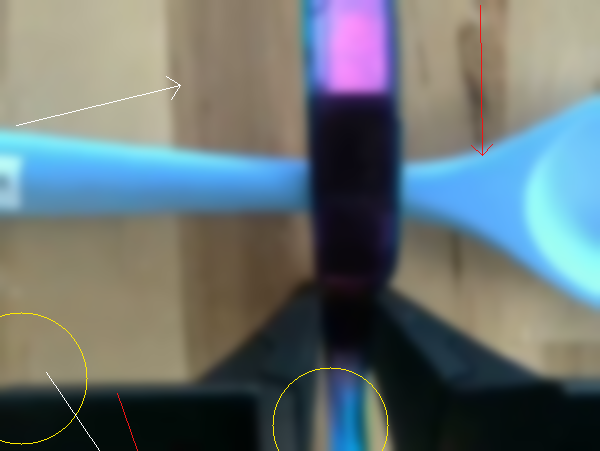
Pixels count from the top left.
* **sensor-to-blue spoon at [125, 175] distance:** 9 centimetres.
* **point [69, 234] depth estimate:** 11 centimetres.
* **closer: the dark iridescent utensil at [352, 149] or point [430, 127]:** The dark iridescent utensil at [352, 149].
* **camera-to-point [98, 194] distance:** 9 centimetres.
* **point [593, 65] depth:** 10 centimetres.
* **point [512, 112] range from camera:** 10 centimetres.
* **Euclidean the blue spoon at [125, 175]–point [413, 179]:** 7 centimetres.
